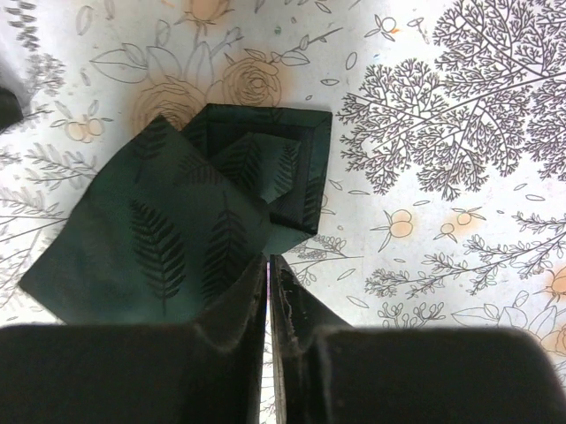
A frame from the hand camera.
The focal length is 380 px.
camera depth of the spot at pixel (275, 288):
4.2 inches
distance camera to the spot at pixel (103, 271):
5.5 inches
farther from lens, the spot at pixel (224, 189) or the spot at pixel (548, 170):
the spot at pixel (548, 170)
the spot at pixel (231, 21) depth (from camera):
6.4 inches
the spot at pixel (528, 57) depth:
6.4 inches
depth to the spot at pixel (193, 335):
1.3 inches
